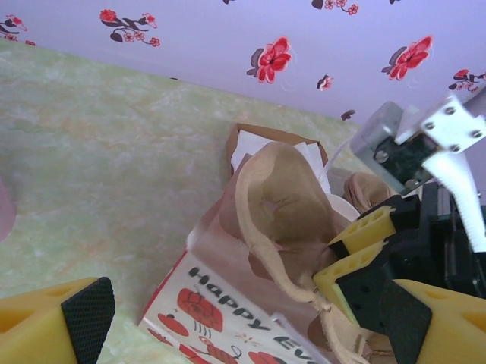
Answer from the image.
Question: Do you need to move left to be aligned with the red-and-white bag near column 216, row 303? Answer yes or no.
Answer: Yes.

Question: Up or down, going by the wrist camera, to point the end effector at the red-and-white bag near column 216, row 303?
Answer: Down.

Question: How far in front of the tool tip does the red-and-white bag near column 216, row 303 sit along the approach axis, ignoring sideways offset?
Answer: 10.2 cm.

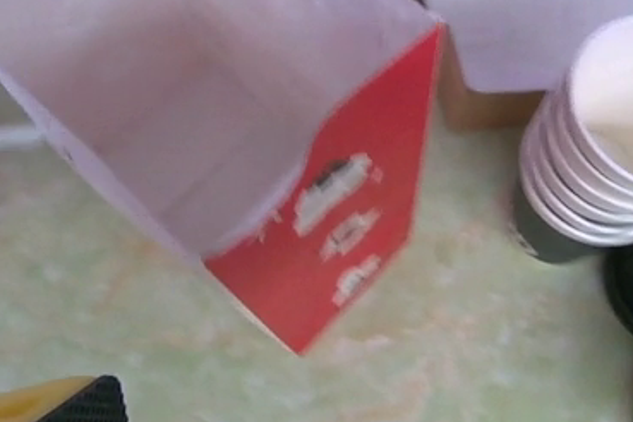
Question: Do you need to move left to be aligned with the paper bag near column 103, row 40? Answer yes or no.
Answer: Yes.

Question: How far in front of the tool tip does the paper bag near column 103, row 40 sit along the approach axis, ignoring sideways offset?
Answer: 31.8 cm.

